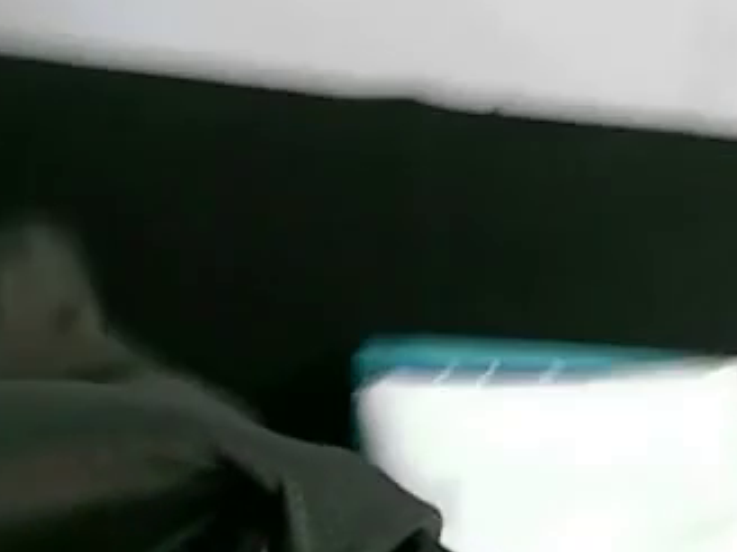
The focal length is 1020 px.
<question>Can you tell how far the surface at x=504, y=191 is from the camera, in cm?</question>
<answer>The surface at x=504, y=191 sits about 48.9 cm away.</answer>
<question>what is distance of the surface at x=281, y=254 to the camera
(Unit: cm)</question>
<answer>I'd estimate 44.9 cm.</answer>
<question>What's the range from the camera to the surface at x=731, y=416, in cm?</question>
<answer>Maybe 32.9 cm.</answer>
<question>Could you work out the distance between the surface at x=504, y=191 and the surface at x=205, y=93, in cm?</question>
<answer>Roughly 15.3 cm.</answer>
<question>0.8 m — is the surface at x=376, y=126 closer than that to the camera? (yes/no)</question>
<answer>Yes</answer>
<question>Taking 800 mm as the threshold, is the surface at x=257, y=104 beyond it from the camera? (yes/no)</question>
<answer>No</answer>
